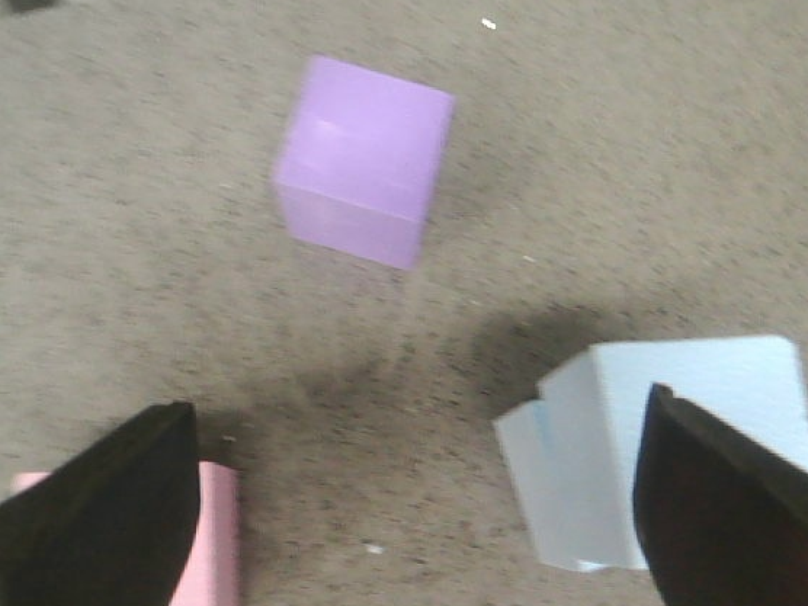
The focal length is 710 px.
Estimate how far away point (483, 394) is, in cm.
31.8
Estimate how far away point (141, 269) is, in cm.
32.2
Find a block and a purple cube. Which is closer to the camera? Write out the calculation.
Block: at (570, 443), depth: about 22.8 cm
Purple cube: at (356, 167), depth: about 28.0 cm
Depths: 22.8 < 28.0
Closer to the camera: block
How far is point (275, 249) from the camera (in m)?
0.33
